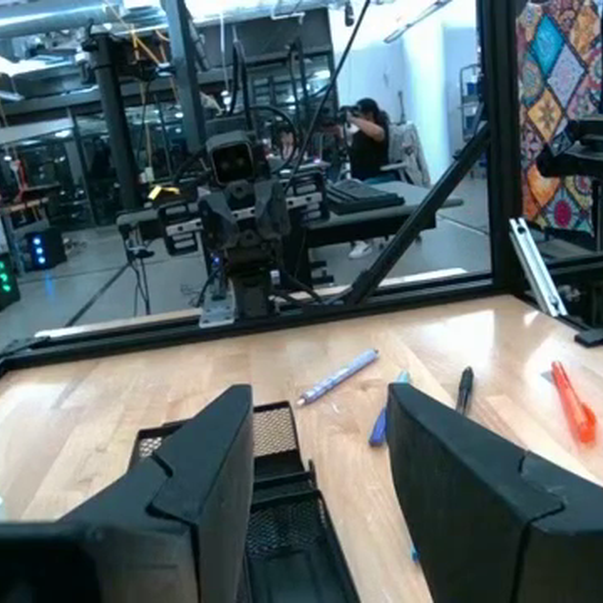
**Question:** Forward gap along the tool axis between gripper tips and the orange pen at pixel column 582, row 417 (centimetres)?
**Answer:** 27.5 cm

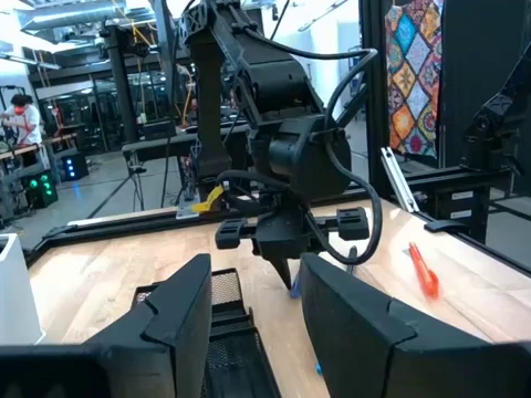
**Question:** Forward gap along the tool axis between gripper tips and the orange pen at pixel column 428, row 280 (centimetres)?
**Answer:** 27.3 cm

